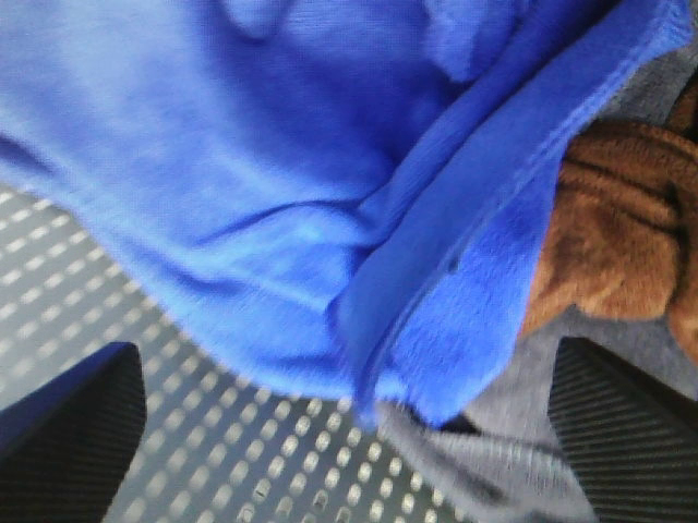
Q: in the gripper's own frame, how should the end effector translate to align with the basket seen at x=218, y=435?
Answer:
4.7 cm left and 6.9 cm down
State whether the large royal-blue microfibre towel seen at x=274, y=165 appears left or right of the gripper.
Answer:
Left
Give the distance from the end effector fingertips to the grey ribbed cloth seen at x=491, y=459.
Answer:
10.0 cm
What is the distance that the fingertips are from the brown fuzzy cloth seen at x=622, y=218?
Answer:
9.9 cm
